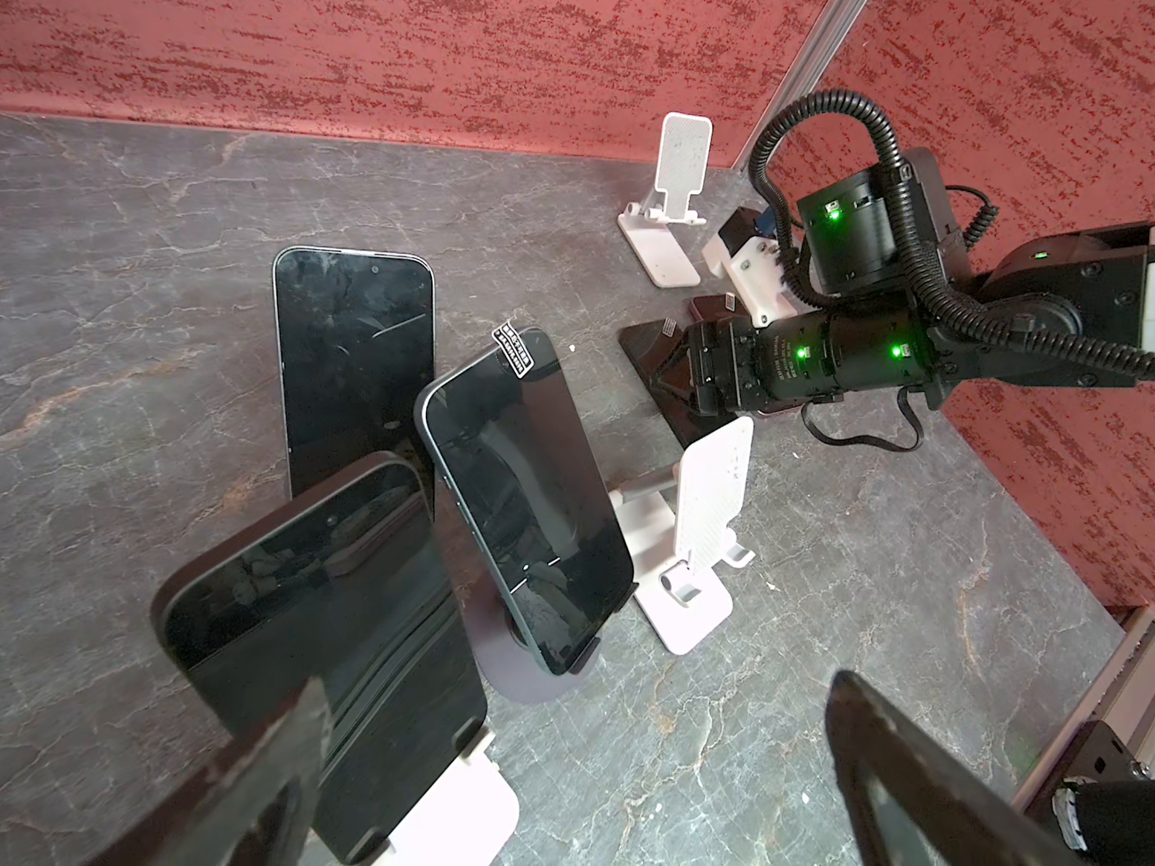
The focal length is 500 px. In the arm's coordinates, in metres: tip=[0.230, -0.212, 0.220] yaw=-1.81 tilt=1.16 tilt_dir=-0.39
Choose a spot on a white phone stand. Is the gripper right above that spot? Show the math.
White phone stand: at (466, 815)
Spot straight below the gripper: (435, 790)
Error right in the picture ≈ 0.017 m
Error up in the picture ≈ -0.009 m
Picture right, in the arm's axes = (cos(yaw), sin(yaw)) = (cos(-1.81), sin(-1.81)) = (-0.237, -0.972)
Picture up, in the arm's axes = (-sin(yaw), cos(yaw)) = (0.972, -0.237)
Move = error right · picture right + error up · picture up = 0.017 · (-0.237, -0.972) + (-0.009) · (0.972, -0.237) = (-0.013, -0.014) m
Target = tip + move = (0.230, -0.212) + (-0.013, -0.014) = (0.217, -0.226) m
Distance to move = √((-0.013)² + (-0.014)²) = 0.019 m
Lined up (within 0.02 m)? 0.019 < 0.02, so yes
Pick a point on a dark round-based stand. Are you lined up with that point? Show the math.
Dark round-based stand: at (525, 689)
Spot straight below the gripper: (435, 790)
Error right in the picture ≈ 0.044 m
Error up in the picture ≈ 0.046 m
Picture right, in the arm's axes = (cos(yaw), sin(yaw)) = (cos(-1.81), sin(-1.81)) = (-0.237, -0.972)
Picture up, in the arm's axes = (-sin(yaw), cos(yaw)) = (0.972, -0.237)
Move = error right · picture right + error up · picture up = 0.044 · (-0.237, -0.972) + 0.046 · (0.972, -0.237) = (0.034, -0.054) m
Target = tip + move = (0.230, -0.212) + (0.034, -0.054) = (0.264, -0.266) m
Distance to move = √(0.034² + (-0.054)²) = 0.064 m
Lined up (within 0.02 m)? 0.064 ≥ 0.02, so no
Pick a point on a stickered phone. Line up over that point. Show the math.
Stickered phone: at (525, 507)
Spot straight below the gripper: (435, 790)
Error right in the picture ≈ 0.010 m
Error up in the picture ≈ 0.089 m
Picture right, in the arm's axes = (cos(yaw), sin(yaw)) = (cos(-1.81), sin(-1.81)) = (-0.237, -0.972)
Picture up, in the arm's axes = (-sin(yaw), cos(yaw)) = (0.972, -0.237)
Move = error right · picture right + error up · picture up = 0.010 · (-0.237, -0.972) + 0.089 · (0.972, -0.237) = (0.084, -0.031) m
Target = tip + move = (0.230, -0.212) + (0.084, -0.031) = (0.314, -0.243) m
Distance to move = √(0.084² + (-0.031)²) = 0.090 m
Already lined up (within 0.02 m)? 0.090 ≥ 0.02, so no
